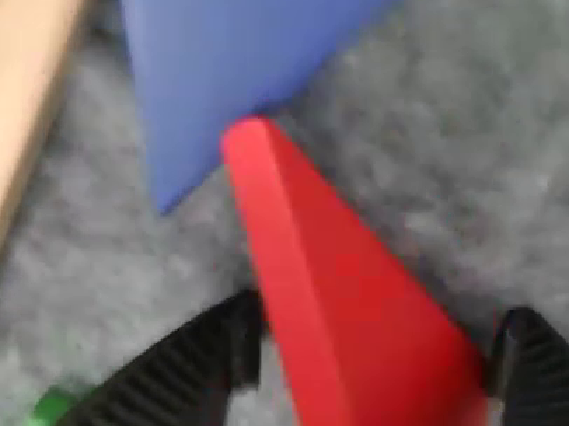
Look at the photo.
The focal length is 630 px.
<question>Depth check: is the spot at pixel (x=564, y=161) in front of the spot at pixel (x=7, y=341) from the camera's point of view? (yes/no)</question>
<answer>Yes</answer>
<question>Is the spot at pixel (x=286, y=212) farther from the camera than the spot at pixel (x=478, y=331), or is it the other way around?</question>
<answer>spot at pixel (x=478, y=331)</answer>
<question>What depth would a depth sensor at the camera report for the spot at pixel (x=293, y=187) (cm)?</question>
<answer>8.6</answer>
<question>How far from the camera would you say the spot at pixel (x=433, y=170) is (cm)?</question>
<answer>10.1</answer>
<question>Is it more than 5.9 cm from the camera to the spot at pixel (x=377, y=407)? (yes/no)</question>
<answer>Yes</answer>
